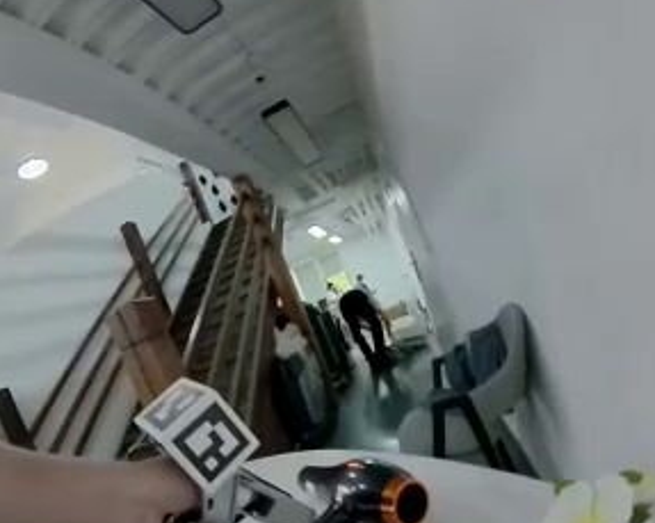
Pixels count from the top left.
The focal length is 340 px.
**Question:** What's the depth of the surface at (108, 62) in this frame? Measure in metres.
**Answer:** 1.592 m

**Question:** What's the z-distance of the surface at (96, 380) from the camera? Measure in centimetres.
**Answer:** 226.3 cm

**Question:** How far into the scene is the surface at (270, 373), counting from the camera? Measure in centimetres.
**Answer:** 239.5 cm

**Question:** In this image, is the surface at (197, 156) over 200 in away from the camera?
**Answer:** Nope

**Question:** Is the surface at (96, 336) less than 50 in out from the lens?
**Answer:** Nope

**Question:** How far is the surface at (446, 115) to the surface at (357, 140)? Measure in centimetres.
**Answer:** 338.3 cm

